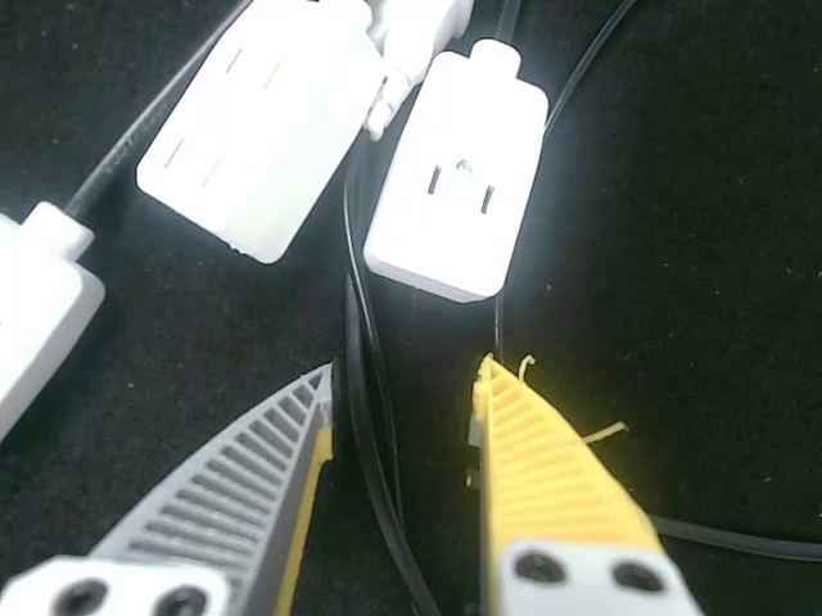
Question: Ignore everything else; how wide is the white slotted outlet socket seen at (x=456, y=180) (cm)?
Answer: 3 centimeters

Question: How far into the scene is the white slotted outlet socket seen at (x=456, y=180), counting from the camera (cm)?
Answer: 13 centimeters

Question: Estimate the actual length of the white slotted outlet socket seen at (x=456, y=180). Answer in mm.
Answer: 59 millimeters

